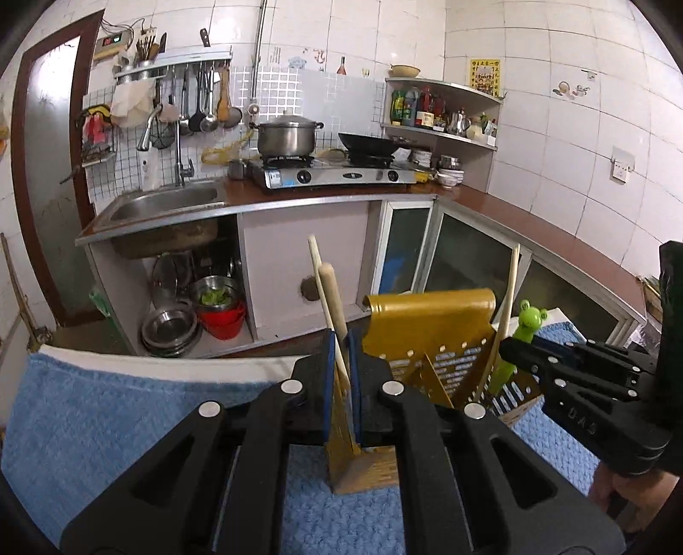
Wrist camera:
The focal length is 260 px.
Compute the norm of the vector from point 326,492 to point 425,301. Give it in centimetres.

approximately 19.4 centimetres

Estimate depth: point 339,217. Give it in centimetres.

approximately 108.1 centimetres

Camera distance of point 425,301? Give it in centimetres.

approximately 17.1 centimetres

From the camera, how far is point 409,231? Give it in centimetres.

approximately 124.4 centimetres

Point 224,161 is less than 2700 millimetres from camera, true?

yes

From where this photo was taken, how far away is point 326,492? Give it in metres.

approximately 0.177 metres

